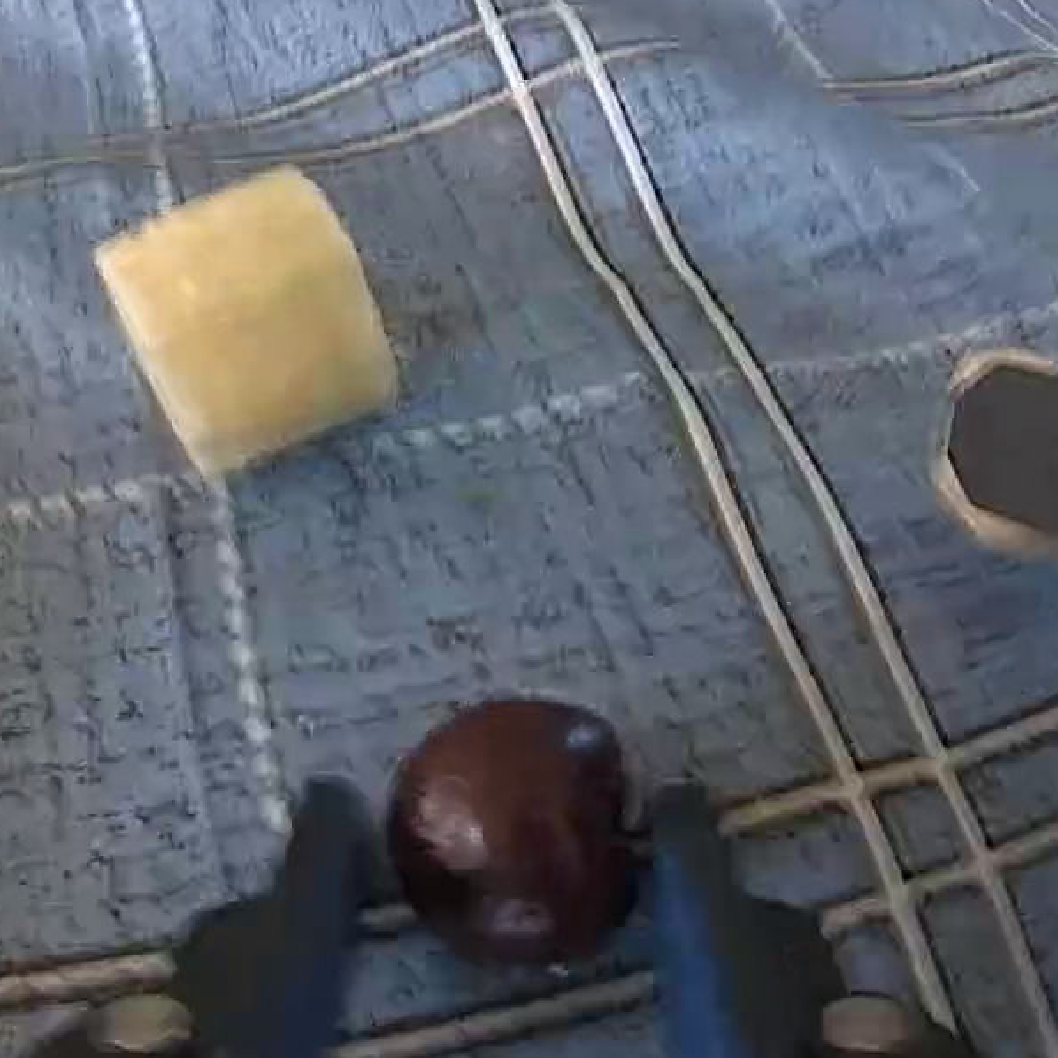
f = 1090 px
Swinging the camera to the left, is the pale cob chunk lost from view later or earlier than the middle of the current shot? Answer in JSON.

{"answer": "later"}

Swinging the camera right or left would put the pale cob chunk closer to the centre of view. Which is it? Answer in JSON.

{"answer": "left"}

